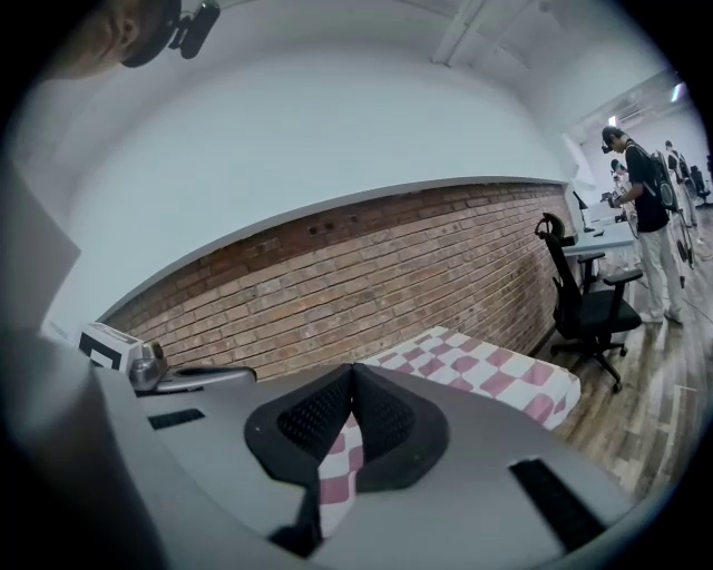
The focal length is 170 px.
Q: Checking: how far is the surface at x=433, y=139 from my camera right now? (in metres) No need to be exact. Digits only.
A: 0.68
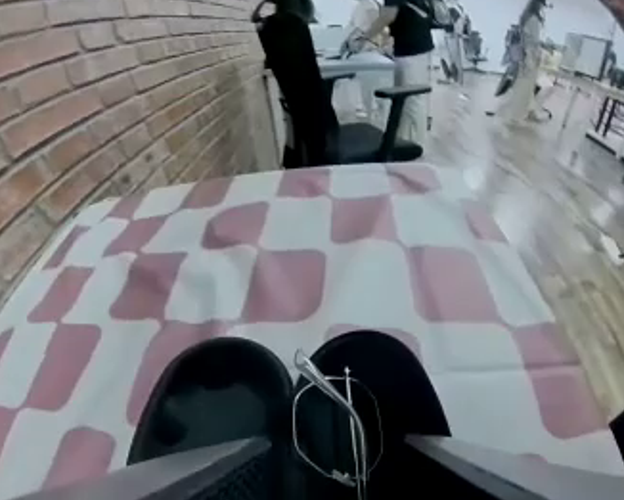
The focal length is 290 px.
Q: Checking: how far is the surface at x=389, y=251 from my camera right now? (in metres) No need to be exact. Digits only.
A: 0.25
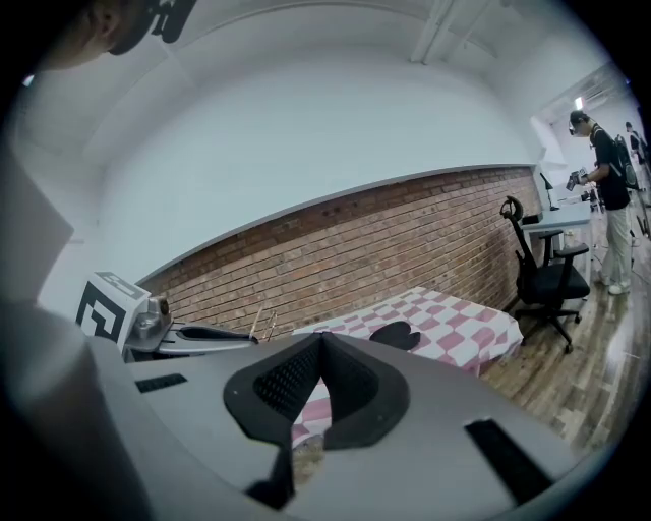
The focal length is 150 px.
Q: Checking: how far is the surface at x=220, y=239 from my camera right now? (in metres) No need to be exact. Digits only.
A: 0.78
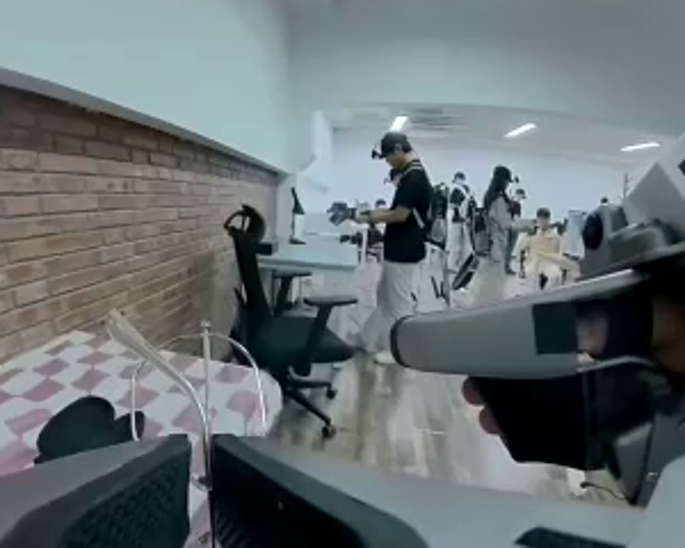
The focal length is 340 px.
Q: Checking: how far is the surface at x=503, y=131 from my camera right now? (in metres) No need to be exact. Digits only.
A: 5.66
